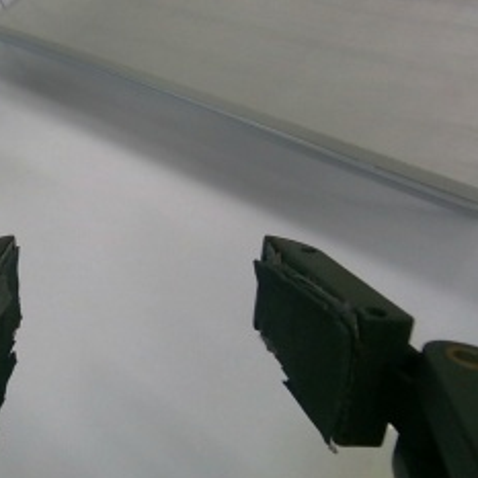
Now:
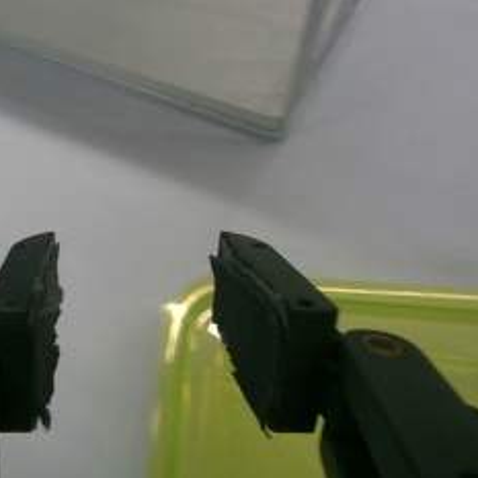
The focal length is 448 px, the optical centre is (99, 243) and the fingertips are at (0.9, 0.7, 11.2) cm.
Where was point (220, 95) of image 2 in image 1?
[418, 161]
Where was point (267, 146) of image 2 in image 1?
out of view
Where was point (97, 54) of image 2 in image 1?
[265, 107]
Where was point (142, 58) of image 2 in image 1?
[319, 114]
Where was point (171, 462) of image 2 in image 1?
out of view
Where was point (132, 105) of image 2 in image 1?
[305, 164]
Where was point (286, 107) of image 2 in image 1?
out of view
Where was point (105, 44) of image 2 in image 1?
[274, 96]
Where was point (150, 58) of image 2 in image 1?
[328, 115]
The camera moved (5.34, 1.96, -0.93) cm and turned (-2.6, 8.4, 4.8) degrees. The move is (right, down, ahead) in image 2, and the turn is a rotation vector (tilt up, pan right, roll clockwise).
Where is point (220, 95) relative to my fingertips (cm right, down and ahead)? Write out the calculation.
Match in image 1: (418, 161)
Lens distortion: small
Corrected for the turn = (418, 161) rotated by (2.6, -8.4, -4.8) degrees = (323, 126)
Shift in x = 323 - 220 = 103 px
Pixels from centre = 323 - 99 = 224 px
Depth = (focal length × move right - pixels from centre × move ahead) / shift = (448 × 5.34 - 224 × (-0.93)) / 103 = (2392.32 - (-208.32)) / 103 = 2600.64 / 103 = 25.2 cm
Right of the camera = (x - centre x) × depth / focal length = (220 - 99) × 25.2 / 448 = 6.8 cm
Down from the camera = (y - centre y) × depth / focal length = (95 - 243) × 25.2 / 448 = -8.3 cm
From the fingertips = (right, down, depth) - fingertips = (6.8, -8.3, 25.2) - (0.9, 0.7, 11.2) = (5.9, -9.0, 14.0) cm
Would closing now pinch that exact spot? no
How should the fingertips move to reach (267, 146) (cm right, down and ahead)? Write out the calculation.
Match in image 1: out of view, so can't triangulate
Estimated depth ≈ 24.1 cm
Right of the camera = (x - centre x) × depth / focal length = (267 - 99) × 24.1 / 448 = 9.0 cm
Down from the camera = (y - centre y) × depth / focal length = (146 - 243) × 24.1 / 448 = -5.2 cm
From the fingertips = (right, down, depth) - fingertips = (9.0, -5.2, 24.1) - (0.9, 0.7, 11.2) = (8.1, -5.9, 12.9) cm
Would closing now pinch that exact spot? no
